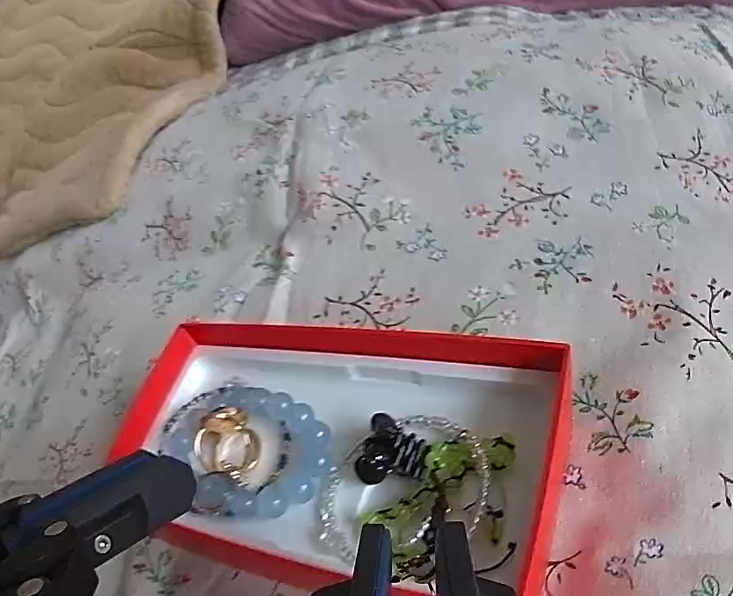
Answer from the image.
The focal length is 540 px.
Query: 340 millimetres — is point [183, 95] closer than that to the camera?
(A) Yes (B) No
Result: B
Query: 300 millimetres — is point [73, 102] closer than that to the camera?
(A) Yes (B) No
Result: B
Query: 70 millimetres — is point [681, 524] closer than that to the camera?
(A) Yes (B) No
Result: B
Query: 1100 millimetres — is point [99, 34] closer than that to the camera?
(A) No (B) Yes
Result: B
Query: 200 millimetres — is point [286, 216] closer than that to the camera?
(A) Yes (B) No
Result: B
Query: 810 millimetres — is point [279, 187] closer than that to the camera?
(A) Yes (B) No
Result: A
